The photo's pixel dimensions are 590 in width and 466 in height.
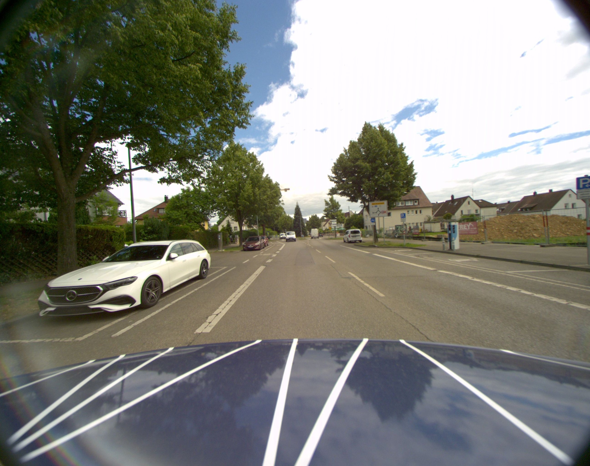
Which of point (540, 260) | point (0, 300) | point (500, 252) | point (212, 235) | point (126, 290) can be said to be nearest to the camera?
point (126, 290)

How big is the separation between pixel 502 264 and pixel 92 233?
1878cm

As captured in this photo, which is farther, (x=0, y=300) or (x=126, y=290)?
(x=0, y=300)

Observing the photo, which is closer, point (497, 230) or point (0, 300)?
point (0, 300)

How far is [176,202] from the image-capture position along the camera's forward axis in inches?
803

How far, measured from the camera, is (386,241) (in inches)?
915

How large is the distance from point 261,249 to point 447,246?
1604cm

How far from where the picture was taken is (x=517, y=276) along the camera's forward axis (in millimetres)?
6537

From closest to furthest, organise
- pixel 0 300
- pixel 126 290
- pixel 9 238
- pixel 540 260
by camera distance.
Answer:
pixel 126 290 < pixel 0 300 < pixel 9 238 < pixel 540 260

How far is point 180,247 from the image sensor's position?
260 inches

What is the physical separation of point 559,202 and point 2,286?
86.7 meters

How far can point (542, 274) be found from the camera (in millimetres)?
6686

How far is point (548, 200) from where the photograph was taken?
52311 mm

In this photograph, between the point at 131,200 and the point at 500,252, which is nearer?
the point at 131,200

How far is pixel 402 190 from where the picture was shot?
65.9ft

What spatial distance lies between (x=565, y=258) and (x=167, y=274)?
14.4 metres

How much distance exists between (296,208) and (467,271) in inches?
2569

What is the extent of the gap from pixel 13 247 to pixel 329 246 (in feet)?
70.2

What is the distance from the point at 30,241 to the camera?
7813 mm

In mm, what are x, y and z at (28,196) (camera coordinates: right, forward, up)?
(-10016, 7761, 1470)

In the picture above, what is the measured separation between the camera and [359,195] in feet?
70.1

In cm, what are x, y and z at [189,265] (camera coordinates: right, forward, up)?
(-341, 664, -98)

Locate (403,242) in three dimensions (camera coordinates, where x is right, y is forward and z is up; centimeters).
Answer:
(1063, 2054, -75)
